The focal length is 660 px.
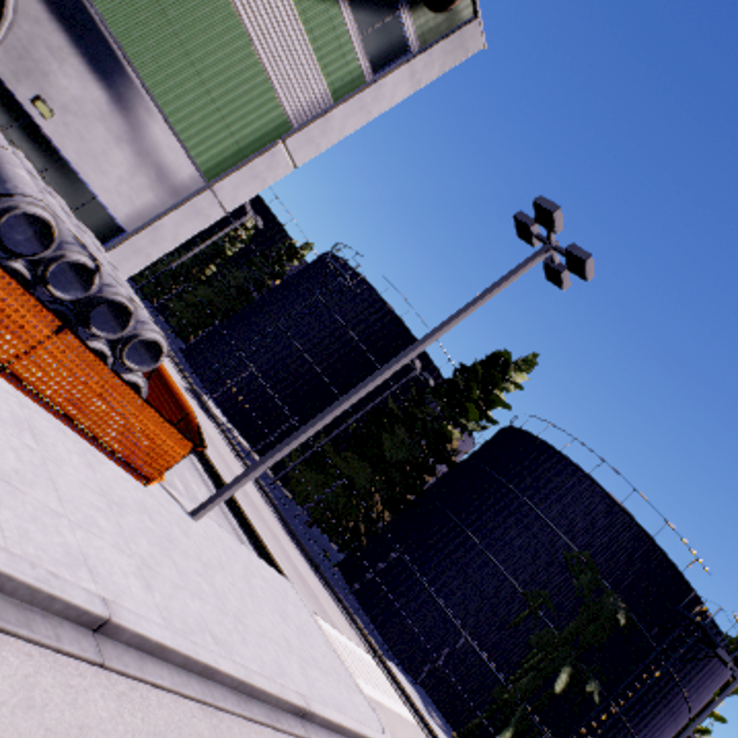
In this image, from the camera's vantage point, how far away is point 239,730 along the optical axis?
337 inches

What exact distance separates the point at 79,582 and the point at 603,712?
27.0m

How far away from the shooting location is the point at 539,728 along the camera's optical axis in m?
26.4

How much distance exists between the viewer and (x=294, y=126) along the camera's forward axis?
2032 cm

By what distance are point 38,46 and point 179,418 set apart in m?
8.77

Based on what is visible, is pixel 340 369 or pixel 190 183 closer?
pixel 190 183

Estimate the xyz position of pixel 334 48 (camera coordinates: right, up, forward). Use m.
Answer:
(-0.81, 9.00, 19.65)

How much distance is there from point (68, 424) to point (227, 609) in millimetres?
3811

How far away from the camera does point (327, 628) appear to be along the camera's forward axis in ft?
64.8

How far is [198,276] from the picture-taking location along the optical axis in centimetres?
5422

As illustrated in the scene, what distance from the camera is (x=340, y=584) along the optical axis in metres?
29.9

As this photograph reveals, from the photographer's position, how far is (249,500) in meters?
25.0

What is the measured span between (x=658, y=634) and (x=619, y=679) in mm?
2685

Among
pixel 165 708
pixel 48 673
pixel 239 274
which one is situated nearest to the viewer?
pixel 48 673

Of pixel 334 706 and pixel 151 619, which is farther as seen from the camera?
pixel 334 706

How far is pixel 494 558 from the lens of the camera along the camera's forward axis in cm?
2942

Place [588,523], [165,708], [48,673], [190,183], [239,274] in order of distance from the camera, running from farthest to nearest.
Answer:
[239,274], [588,523], [190,183], [165,708], [48,673]

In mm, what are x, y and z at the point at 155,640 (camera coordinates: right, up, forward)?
(-2357, -3099, 7715)

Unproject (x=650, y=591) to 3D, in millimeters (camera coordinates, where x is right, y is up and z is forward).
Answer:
(12742, -10063, 27541)

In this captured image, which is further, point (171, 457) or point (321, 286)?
point (321, 286)

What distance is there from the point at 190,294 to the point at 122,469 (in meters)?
42.3

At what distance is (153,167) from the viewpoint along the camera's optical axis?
62.3 ft

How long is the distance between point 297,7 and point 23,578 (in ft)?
55.1
